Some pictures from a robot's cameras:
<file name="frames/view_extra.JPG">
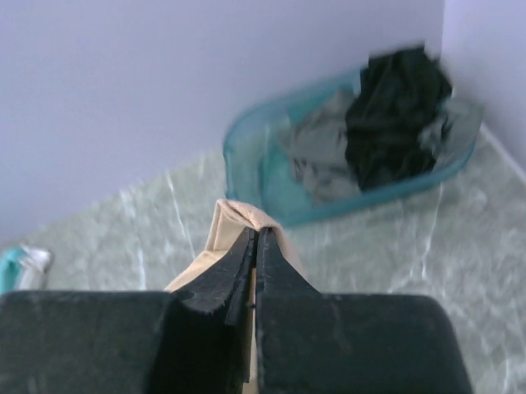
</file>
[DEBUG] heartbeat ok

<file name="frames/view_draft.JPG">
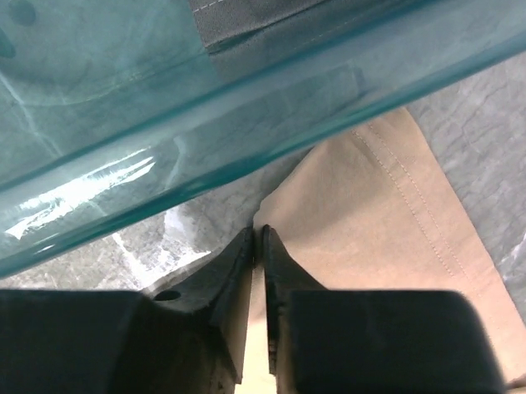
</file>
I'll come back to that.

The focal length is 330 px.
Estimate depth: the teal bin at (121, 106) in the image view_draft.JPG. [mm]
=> I'd say 126 millimeters.
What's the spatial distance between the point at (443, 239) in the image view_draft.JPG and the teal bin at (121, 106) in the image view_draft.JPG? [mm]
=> approx 162 millimeters
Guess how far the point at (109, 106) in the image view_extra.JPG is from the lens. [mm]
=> Close to 577 millimeters.
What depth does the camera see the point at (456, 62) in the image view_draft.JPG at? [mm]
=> About 132 millimeters.
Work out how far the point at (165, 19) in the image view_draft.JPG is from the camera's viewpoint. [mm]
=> The depth is 118 millimeters.
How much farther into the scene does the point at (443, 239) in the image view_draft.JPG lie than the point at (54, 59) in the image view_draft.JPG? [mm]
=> The point at (443, 239) in the image view_draft.JPG is 45 millimeters farther back.
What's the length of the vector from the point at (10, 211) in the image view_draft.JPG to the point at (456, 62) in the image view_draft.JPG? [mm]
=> About 190 millimeters apart.
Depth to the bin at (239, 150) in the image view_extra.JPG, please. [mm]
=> 590 millimeters.
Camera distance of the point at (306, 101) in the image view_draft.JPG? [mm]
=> About 130 millimeters from the camera.
